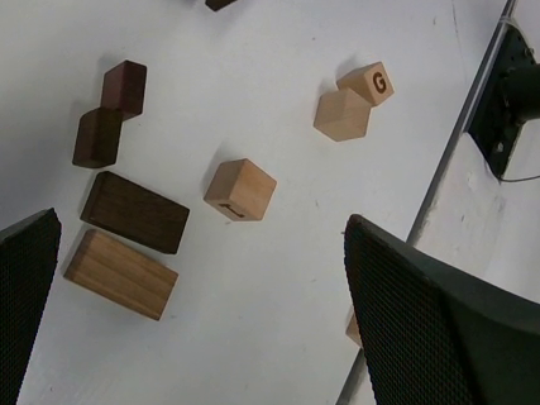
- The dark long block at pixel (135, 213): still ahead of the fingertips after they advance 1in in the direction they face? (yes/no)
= Yes.
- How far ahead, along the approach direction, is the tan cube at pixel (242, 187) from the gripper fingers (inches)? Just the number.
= 4.1
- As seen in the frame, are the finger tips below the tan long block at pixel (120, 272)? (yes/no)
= No.
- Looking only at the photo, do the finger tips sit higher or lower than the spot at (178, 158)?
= Lower.
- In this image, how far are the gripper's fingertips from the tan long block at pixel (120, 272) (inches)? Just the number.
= 5.5
